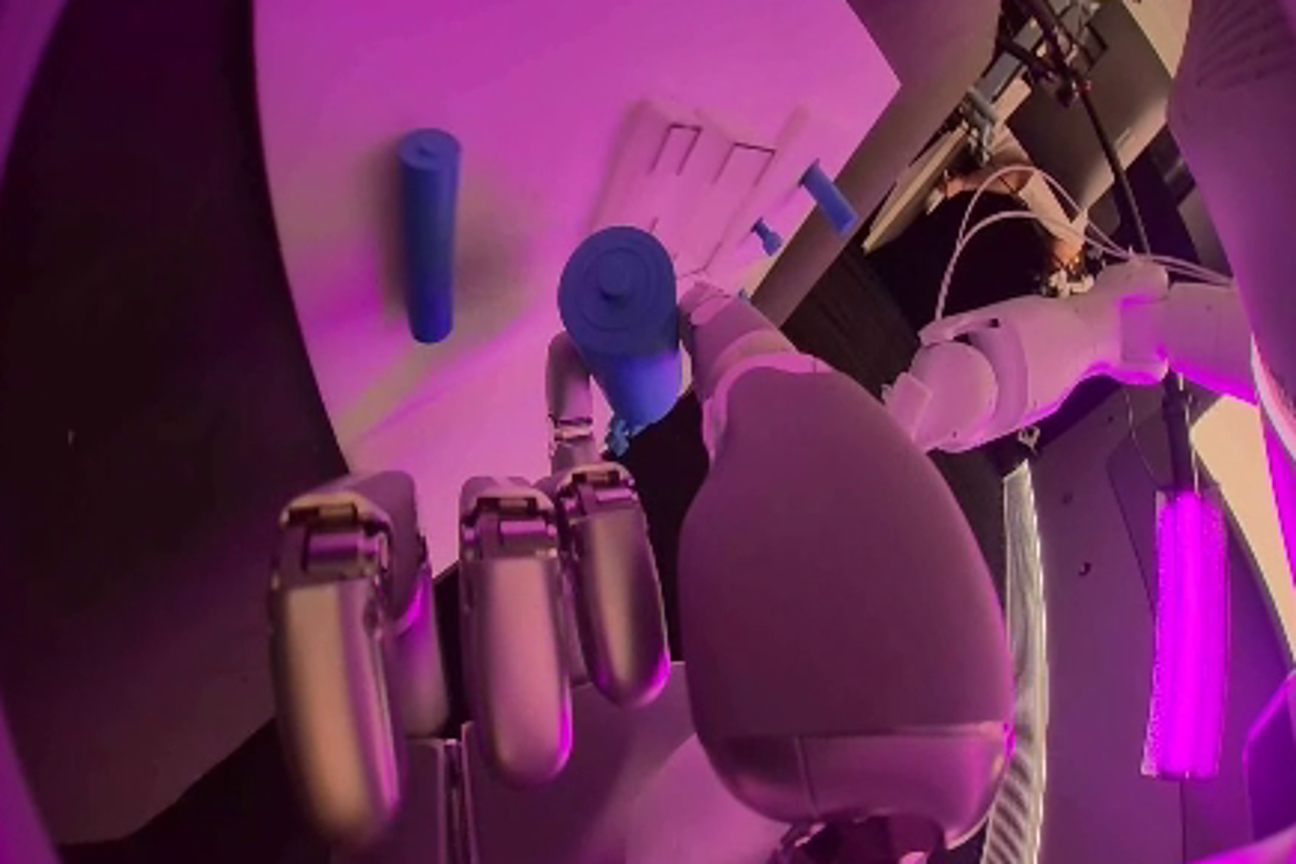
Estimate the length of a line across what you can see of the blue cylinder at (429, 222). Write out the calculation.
Real span ≈ 4.8 cm
Edges: (429, 129), (429, 344)
Apparent span = 344 - 129 = 215 px
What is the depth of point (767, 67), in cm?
13.7
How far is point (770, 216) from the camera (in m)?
0.253
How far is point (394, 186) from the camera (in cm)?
7.7
